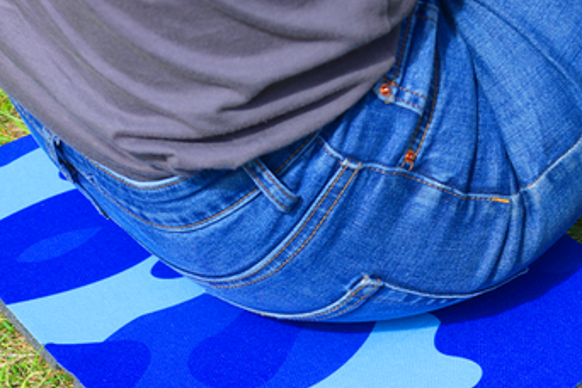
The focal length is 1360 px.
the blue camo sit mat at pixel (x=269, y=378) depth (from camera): 41.1 inches
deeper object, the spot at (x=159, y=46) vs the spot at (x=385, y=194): the spot at (x=385, y=194)
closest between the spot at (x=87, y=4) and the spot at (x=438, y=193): the spot at (x=87, y=4)
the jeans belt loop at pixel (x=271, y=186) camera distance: 33.3 inches
